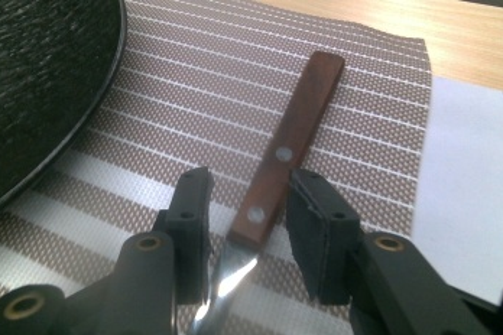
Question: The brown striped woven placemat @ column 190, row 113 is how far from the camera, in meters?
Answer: about 0.140 meters

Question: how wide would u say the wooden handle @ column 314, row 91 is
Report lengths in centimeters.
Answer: about 1.4 centimeters

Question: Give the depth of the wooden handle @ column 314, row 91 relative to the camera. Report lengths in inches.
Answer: about 5.2 inches

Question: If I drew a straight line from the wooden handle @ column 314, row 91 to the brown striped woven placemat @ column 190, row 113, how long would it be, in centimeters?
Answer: about 5.4 centimeters

